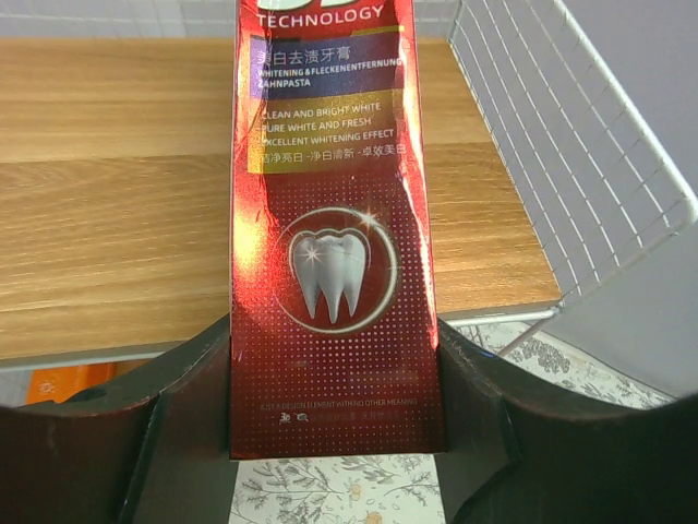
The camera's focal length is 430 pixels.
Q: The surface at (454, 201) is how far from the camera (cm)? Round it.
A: 20 cm
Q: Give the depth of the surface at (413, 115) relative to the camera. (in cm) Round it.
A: 12 cm
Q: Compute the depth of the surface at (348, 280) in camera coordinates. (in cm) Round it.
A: 11 cm
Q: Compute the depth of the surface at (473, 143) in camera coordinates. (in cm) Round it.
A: 22 cm
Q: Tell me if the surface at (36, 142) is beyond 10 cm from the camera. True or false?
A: True
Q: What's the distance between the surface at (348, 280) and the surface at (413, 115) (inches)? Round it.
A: 2 in
